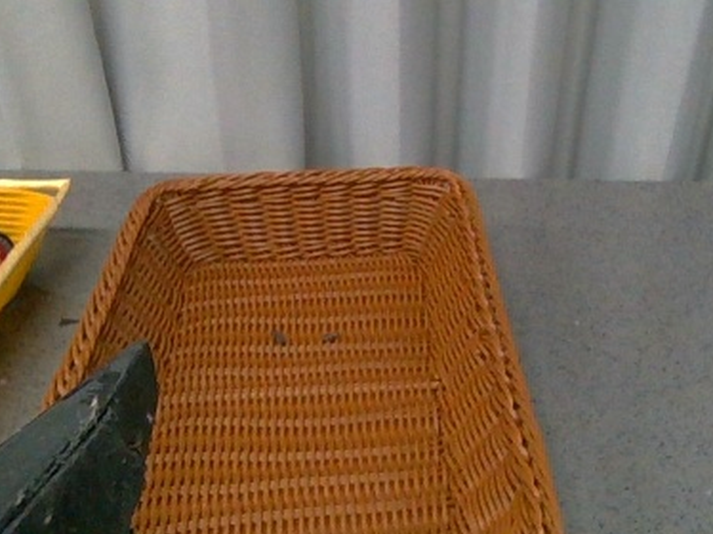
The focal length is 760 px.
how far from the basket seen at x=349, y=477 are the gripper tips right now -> 33 cm
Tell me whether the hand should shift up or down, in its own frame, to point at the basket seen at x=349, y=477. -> down
